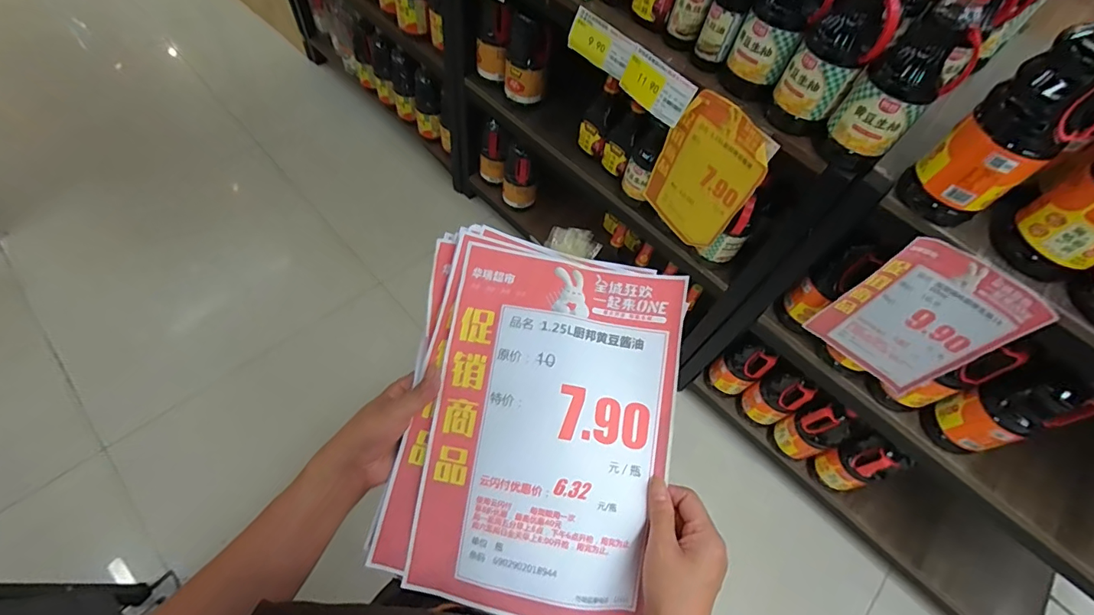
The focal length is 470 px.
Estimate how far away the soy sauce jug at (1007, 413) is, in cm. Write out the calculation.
Edge pixels: (931, 440), (1076, 382)
Actual size ≈ 27.7 cm
Size in the image = √((1076 - 931)² + (440 - 382)²) = 156 px
Distance from the camera = focal length × actual size / size in the image = 470 × 27.7 / 156 = 83.5 cm
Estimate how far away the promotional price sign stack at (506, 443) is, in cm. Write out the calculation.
Edge pixels: (577, 257), (496, 614)
Actual size ≈ 31.0 cm
Size in the image = √((577 - 496)² + (614 - 257)²) = 366 px
Distance from the camera = focal length × actual size / size in the image = 470 × 31.0 / 366 = 39.8 cm
